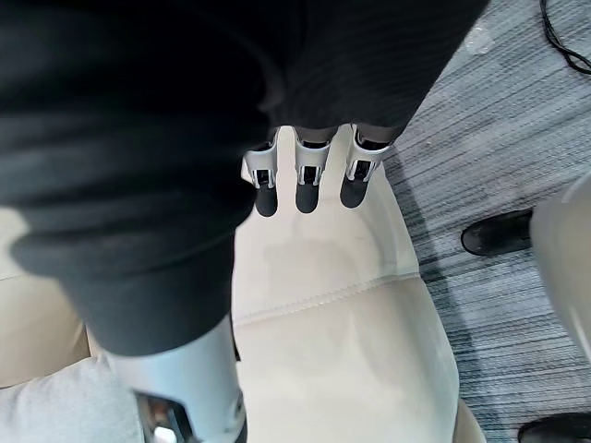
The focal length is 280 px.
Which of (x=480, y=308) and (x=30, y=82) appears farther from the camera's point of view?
(x=480, y=308)

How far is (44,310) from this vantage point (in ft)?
1.687

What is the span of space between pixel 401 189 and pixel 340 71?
581 millimetres

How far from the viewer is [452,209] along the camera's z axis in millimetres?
542

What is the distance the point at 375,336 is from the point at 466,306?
388 millimetres

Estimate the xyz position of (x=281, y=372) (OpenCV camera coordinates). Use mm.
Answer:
(-7, 125, 250)

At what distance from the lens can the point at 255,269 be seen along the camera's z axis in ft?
0.882

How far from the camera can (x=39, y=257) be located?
47 mm

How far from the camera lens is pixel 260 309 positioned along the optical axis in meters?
0.263

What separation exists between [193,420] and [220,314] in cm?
2.5

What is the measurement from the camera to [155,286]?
0.053m

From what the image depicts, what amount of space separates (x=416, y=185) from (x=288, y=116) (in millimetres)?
571

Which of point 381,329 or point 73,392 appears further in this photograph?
point 73,392

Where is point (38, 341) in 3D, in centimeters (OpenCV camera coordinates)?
(-45.2, 19.6, 49.5)

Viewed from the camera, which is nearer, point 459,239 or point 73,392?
point 73,392

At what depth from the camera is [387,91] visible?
0.070 meters

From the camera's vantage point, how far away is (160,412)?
0.203 ft

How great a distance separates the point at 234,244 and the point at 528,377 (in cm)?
64.4

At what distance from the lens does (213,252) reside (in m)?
0.059

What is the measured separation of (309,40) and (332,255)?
21.6 centimetres

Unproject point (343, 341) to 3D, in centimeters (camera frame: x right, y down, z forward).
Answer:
(4.6, 9.4, 23.9)

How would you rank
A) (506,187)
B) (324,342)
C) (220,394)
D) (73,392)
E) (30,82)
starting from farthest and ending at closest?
(506,187) > (73,392) > (324,342) > (220,394) > (30,82)

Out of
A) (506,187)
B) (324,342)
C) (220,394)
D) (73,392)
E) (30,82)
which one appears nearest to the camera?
(30,82)
